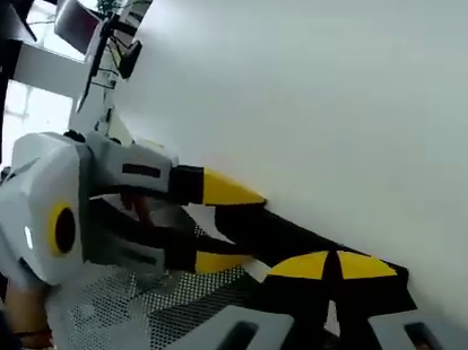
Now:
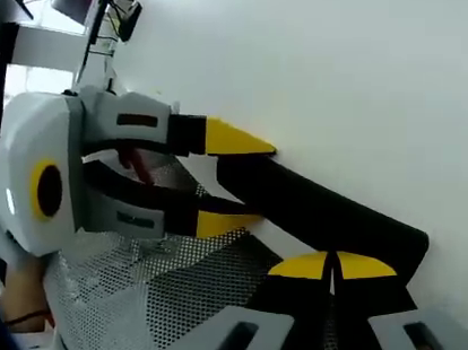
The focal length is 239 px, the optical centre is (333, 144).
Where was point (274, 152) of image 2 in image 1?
[264, 202]
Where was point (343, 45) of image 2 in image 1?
[326, 96]
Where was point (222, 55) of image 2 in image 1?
[216, 102]
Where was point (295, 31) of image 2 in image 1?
[283, 81]
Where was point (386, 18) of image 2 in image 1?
[366, 68]
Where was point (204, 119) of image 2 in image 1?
[201, 171]
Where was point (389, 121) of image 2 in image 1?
[370, 168]
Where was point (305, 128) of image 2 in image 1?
[293, 175]
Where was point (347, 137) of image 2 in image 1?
[331, 184]
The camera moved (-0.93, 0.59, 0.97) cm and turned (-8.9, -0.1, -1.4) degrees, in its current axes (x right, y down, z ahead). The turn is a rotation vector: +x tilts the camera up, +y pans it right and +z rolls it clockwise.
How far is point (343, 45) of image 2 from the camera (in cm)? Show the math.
In image 1: (326, 96)
Lens distortion: too large to triangulate
Depth by eye ≈ 14.2 cm
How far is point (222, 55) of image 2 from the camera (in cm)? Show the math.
In image 1: (216, 102)
Lens distortion: too large to triangulate
Depth by eye ≈ 19.0 cm
